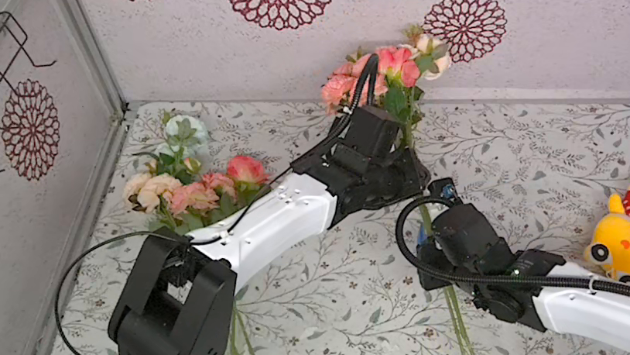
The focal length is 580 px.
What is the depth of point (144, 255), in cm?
51.6
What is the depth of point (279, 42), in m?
1.159
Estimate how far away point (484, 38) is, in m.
1.172
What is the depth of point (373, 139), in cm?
71.1
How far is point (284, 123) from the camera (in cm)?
120.6
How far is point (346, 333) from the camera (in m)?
0.918
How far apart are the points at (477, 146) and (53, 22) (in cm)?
83.5
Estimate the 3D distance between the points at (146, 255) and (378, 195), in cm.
34.1
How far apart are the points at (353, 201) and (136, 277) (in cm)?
26.2
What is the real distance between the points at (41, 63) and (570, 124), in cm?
98.8
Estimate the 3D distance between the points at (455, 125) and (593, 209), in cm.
31.8
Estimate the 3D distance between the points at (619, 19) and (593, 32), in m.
0.052
